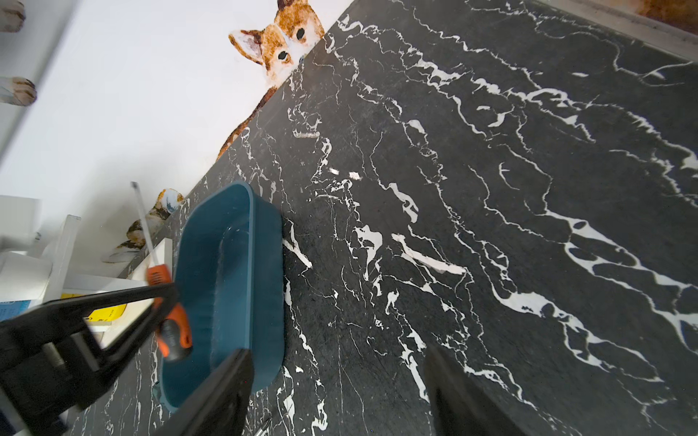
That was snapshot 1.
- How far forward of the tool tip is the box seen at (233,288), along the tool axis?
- 224mm
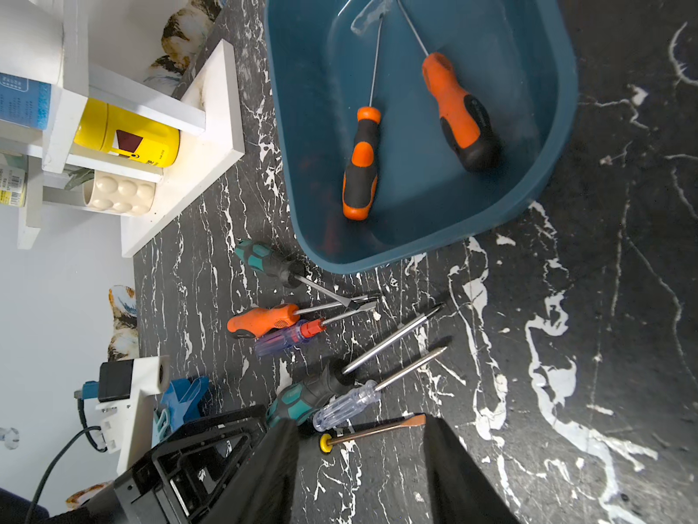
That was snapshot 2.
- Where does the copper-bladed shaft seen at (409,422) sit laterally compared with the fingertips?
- Right by 35mm
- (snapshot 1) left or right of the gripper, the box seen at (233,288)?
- Left
